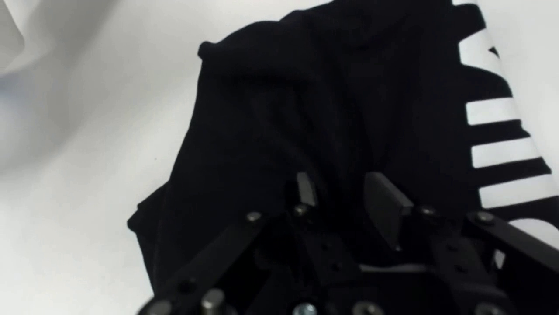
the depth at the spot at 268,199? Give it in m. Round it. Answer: That's 0.18 metres.
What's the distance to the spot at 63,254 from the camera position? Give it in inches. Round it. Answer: Depth: 10 inches.
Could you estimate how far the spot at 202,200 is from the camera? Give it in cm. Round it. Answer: Somewhere near 19 centimetres.
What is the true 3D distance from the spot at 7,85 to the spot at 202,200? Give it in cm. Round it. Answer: Just about 27 centimetres.
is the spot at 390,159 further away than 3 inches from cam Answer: yep
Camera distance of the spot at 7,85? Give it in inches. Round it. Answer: 12 inches.
